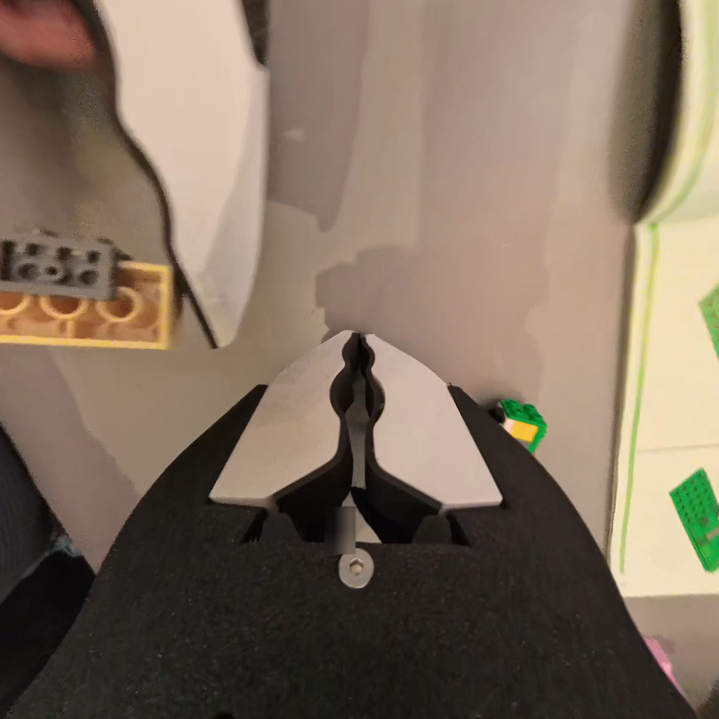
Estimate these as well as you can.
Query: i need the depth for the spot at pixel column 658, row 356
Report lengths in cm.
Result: I'd estimate 12.8 centimeters.
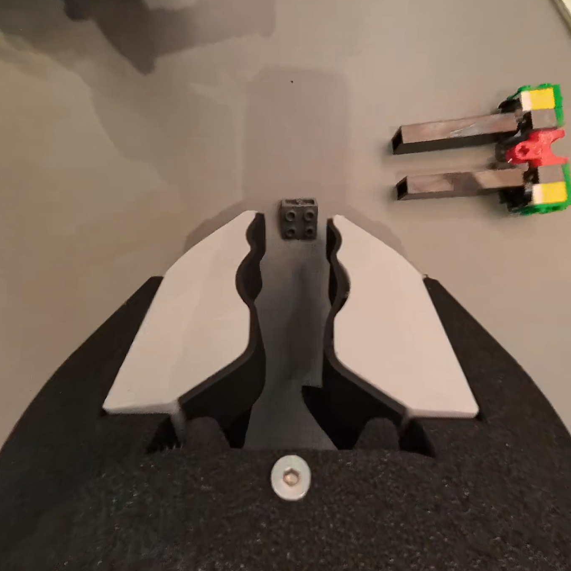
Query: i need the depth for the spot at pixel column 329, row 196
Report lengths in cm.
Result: I'd estimate 15.3 centimeters.
